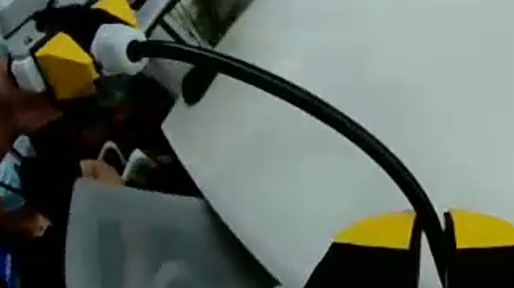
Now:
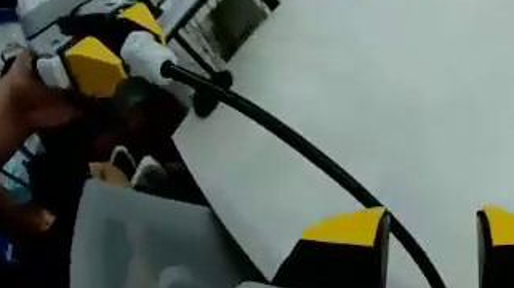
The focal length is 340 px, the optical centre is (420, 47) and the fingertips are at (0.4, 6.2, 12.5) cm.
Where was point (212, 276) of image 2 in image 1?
[210, 270]
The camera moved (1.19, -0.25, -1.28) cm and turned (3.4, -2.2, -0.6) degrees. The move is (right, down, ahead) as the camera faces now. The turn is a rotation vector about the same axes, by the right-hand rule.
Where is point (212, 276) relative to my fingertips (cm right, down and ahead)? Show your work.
Same point in image 1: (210, 270)
Lens distortion: too large to triangulate
Estimated depth ~ 21.5 cm
Right of the camera ~ -19.3 cm
Down from the camera ~ 21.1 cm
From the fingertips = (right, down, depth) - fingertips = (-19.3, 21.1, 21.5) - (0.4, 6.2, 12.5) = (-19.7, 14.9, 9.0) cm
Between the fingers? no
